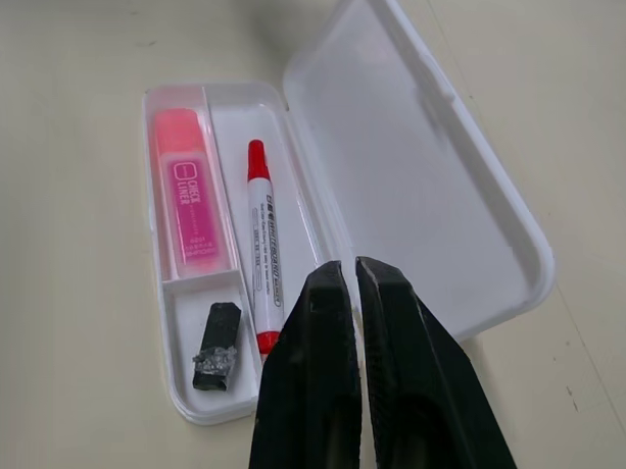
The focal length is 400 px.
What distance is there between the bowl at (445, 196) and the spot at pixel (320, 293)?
Bowl not visible.
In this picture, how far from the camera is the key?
Not in this picture.
